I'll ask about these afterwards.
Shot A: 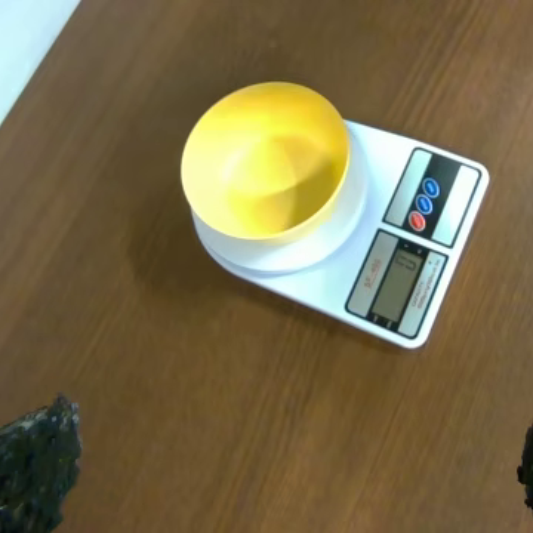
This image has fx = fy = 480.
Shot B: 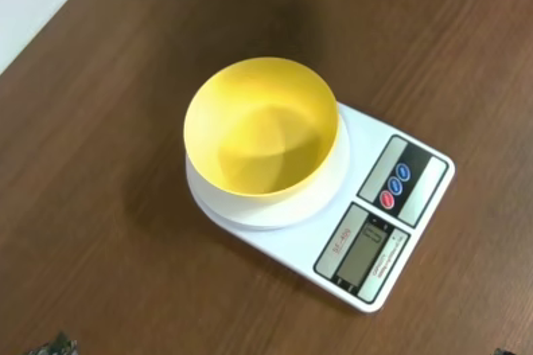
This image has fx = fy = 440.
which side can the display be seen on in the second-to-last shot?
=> right
